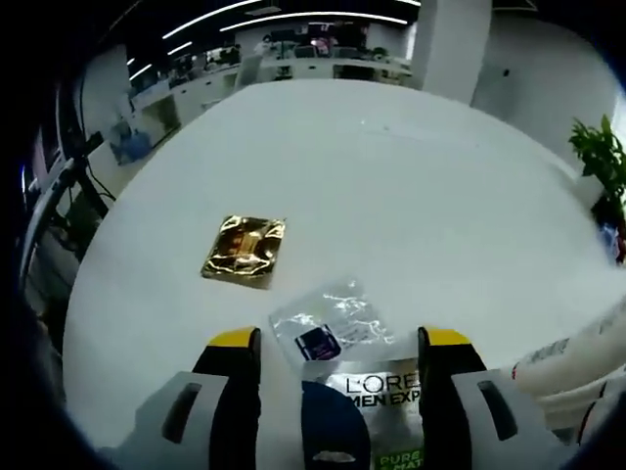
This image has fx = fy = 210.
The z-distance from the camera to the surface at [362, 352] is 11.5 centimetres.
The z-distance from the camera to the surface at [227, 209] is 18.9 centimetres.
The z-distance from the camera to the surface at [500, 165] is 28.8 centimetres.
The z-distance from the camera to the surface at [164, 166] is 25.4 centimetres.
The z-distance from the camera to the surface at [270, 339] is 11.9 centimetres.
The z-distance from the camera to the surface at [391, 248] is 16.4 centimetres.
